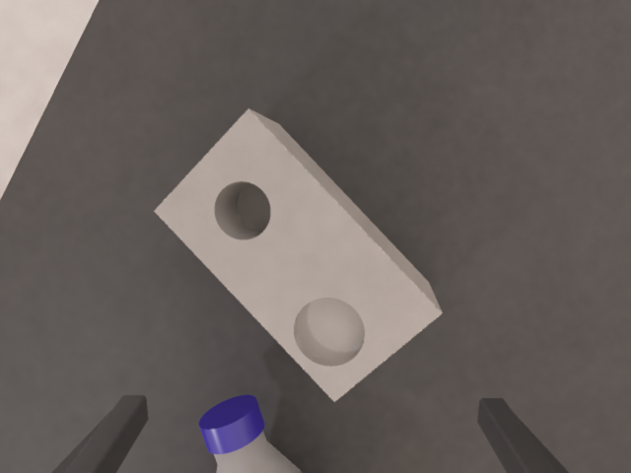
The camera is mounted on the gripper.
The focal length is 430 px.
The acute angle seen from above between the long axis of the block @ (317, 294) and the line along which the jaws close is 45 deg.
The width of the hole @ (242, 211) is 1 in.
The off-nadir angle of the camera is 12 deg.
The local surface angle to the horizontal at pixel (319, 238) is 0 deg.
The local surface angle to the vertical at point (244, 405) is 0 deg.
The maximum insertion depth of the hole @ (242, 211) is 1 in.
